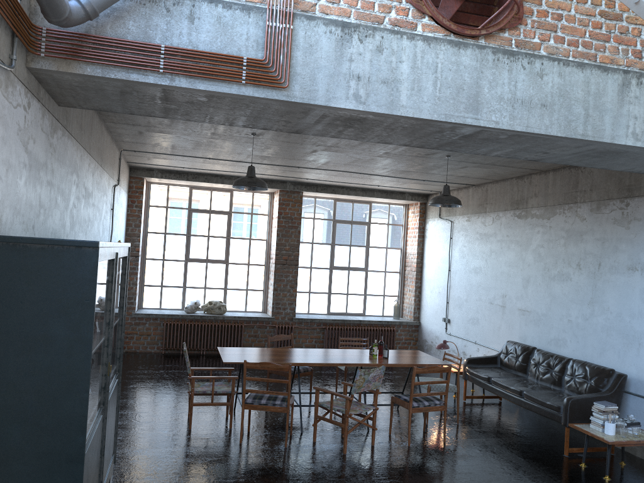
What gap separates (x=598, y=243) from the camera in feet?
25.9

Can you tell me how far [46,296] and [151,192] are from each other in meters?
9.78

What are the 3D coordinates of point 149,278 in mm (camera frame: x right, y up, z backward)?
(-3892, -847, -12620)

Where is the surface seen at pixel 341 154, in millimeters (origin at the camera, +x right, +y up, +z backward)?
(303, 1377, -8818)

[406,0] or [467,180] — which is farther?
[467,180]

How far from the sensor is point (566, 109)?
4.76 m

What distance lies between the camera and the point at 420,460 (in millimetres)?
6428

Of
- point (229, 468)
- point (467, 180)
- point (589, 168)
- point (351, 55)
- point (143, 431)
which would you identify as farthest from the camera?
point (467, 180)

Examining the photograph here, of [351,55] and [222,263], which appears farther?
[222,263]

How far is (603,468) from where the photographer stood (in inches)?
256

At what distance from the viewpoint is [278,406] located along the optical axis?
6.62 metres

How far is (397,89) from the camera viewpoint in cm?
437

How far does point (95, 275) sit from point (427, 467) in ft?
14.7

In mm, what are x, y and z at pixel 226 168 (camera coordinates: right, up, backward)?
(-1893, 1456, -11082)

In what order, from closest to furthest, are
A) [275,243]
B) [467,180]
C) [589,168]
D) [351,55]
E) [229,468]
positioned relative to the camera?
[351,55], [229,468], [589,168], [467,180], [275,243]

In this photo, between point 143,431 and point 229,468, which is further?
point 143,431

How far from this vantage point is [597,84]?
4848 mm

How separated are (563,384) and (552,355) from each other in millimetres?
499

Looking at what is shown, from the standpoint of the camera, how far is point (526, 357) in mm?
8724

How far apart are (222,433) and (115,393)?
2.12m

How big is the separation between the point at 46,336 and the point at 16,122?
141 centimetres

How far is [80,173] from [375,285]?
908 centimetres

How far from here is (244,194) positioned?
13.2 m
